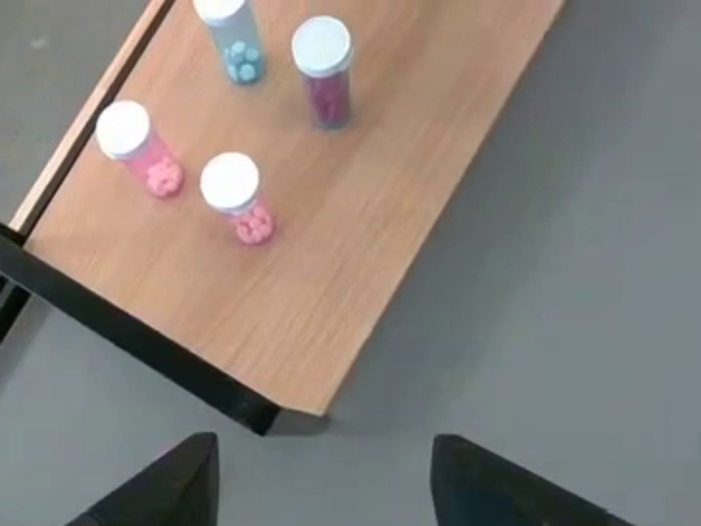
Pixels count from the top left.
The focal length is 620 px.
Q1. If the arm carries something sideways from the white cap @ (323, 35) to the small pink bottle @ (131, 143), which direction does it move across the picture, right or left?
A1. left

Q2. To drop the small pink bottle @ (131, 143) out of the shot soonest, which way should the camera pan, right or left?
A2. right

